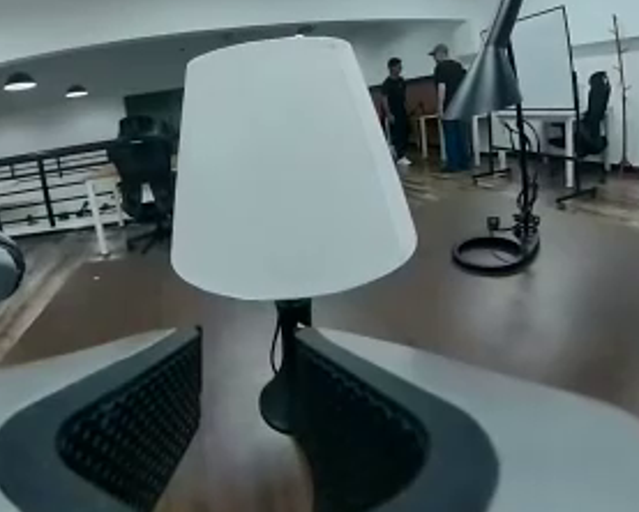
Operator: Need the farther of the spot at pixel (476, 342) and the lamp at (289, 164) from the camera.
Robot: The spot at pixel (476, 342) is deeper.
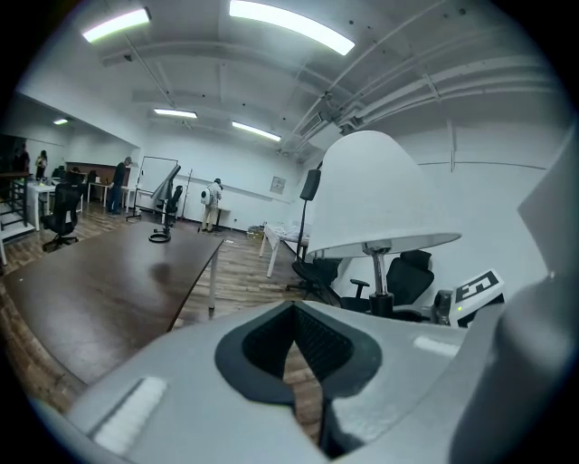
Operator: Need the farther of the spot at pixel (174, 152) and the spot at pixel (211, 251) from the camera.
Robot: The spot at pixel (174, 152) is deeper.
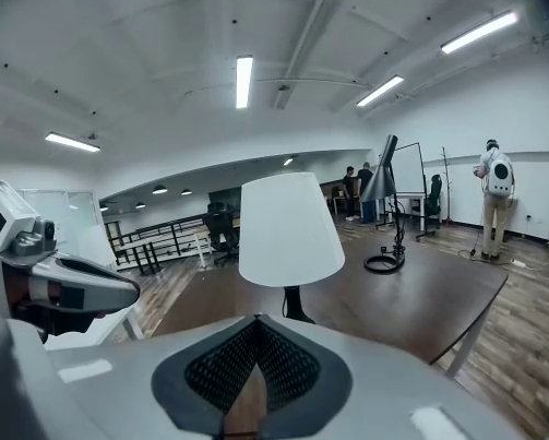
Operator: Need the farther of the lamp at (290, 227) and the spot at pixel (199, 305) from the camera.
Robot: The spot at pixel (199, 305) is deeper.
